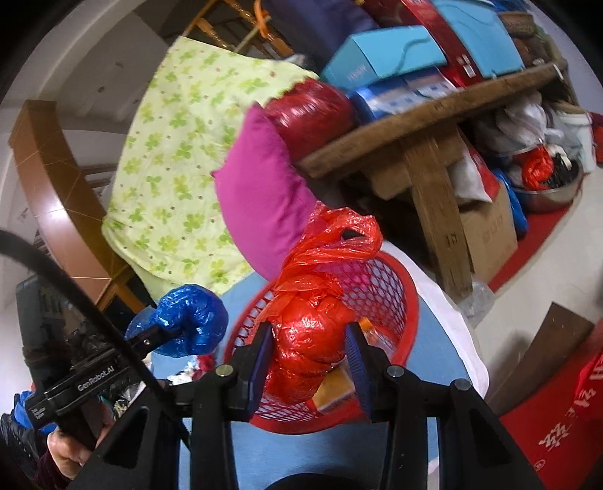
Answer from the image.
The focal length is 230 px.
Question: Estimate depth: the bunched red plastic bag at (x=309, y=324). Use inches.
Answer: 4.6 inches.

Question: Compute the norm of the vector from the orange packet at (x=335, y=388) to the blue bag at (x=189, y=320). Use inches.
Answer: 7.1 inches.

Question: Please identify which of the orange packet at (x=335, y=388) and point (x=489, y=233) is nearest the camera.
Answer: The orange packet at (x=335, y=388).

Question: What's the camera's distance to point (x=316, y=216)? Use inches.
Answer: 5.7 inches.

Question: Is the blue bag at (x=189, y=320) at a shallower depth than point (x=426, y=146)? True or false?
Answer: True.

Question: Which one is more distant from the lens: point (x=476, y=230) or point (x=447, y=306)?
Answer: Point (x=476, y=230).

